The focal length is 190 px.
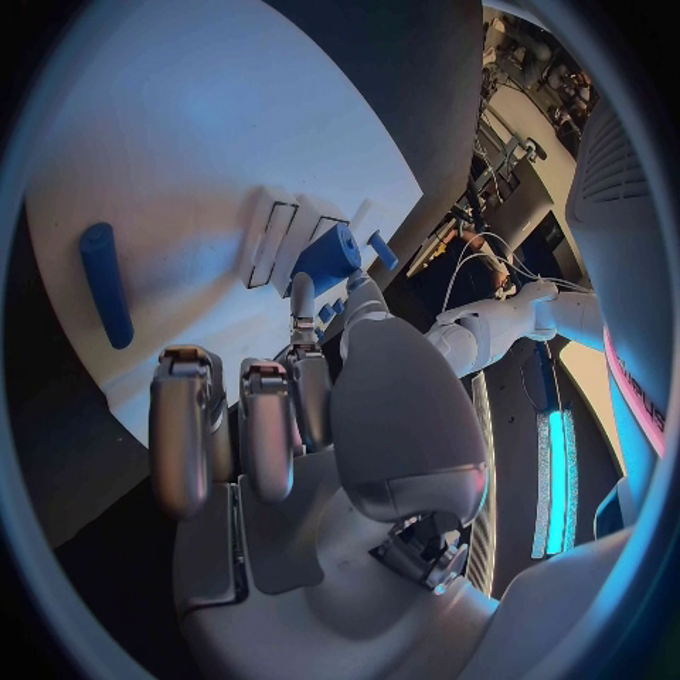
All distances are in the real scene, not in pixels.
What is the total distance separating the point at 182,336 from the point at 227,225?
0.251ft

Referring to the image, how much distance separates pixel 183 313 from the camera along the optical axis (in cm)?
10.3

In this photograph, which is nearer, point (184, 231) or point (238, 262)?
point (184, 231)

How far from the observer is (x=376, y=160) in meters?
0.131

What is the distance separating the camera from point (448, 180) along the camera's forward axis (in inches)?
11.89

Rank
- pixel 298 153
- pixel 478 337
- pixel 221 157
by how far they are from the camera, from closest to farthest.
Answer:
1. pixel 221 157
2. pixel 298 153
3. pixel 478 337

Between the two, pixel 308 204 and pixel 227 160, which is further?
pixel 308 204

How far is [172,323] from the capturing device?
99 millimetres

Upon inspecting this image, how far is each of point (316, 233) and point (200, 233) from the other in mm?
72

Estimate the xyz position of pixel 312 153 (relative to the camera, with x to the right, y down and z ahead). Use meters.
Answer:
(-0.013, -0.087, 0.091)

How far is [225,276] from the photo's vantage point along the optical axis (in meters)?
0.114

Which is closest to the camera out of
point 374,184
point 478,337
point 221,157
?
point 221,157

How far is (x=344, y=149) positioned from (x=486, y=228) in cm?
82.7

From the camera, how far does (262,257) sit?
0.371ft

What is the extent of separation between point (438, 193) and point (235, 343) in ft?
1.412

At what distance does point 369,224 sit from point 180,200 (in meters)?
0.192

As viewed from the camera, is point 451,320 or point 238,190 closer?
point 238,190

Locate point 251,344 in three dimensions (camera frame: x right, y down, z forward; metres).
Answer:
(-0.098, 0.005, 0.214)

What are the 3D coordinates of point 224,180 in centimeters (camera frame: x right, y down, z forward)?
(-5.1, -5.9, 6.9)

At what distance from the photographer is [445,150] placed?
0.196 m

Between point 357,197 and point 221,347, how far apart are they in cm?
17.1

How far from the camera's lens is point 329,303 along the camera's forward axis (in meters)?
0.302

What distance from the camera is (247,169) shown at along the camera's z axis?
0.073m
